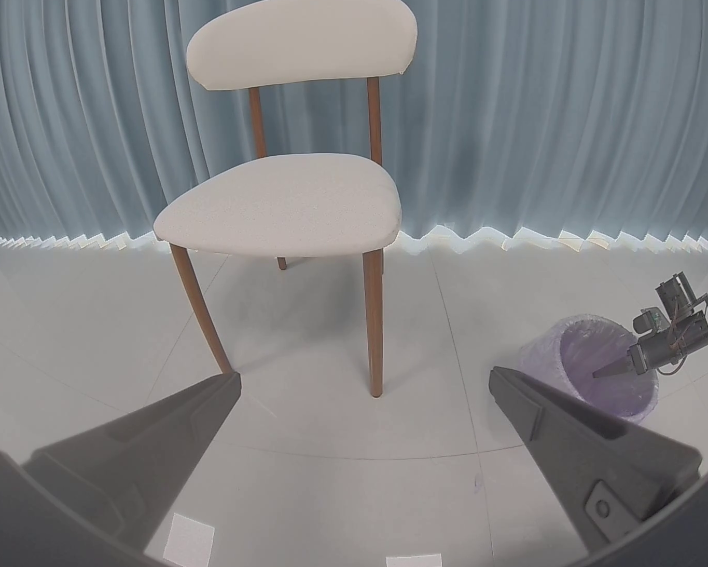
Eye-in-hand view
<question>How far is point (143, 332) from where the picture was taken?
1. 119.7 centimeters
2. 44.4 centimeters
3. 72.9 centimeters</question>
<answer>3</answer>
<question>How do point (574, 241) and point (202, 52) compare, which is closer to the camera?
1. point (574, 241)
2. point (202, 52)</question>
<answer>2</answer>
<question>How far from the camera would you say point (258, 353) is?
1. 138.6 centimeters
2. 98.8 centimeters
3. 70.4 centimeters
4. 194.5 centimeters</question>
<answer>3</answer>
<question>From the camera's point of view, is point (575, 173) more than 200 centimeters away?
1. Yes
2. No</question>
<answer>2</answer>
